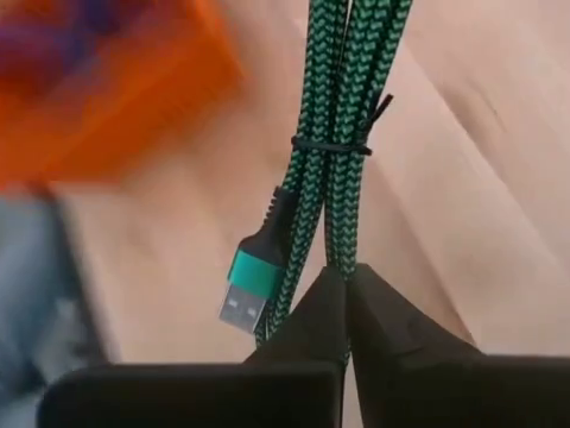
Input: Depth-wise, the point at (317, 69) or the point at (128, 143): which comes first? Reply in plain English.
Output: The point at (317, 69) is the nearer one.
Input: How far from the camera would you say the point at (182, 102) is? Reply in plain English.
Output: I'd say 21.7 centimetres.
Input: The point at (542, 119) is how far from the camera? Reply in plain English.
Output: It's roughly 15.9 centimetres from the lens.
Input: Quick check: how far is the point at (542, 119) from the point at (141, 224)? Reply in plain English.
Output: Roughly 22.4 centimetres.
Input: What's the depth to the point at (141, 224)? Reply in plain English.
Output: Close to 24.7 centimetres.
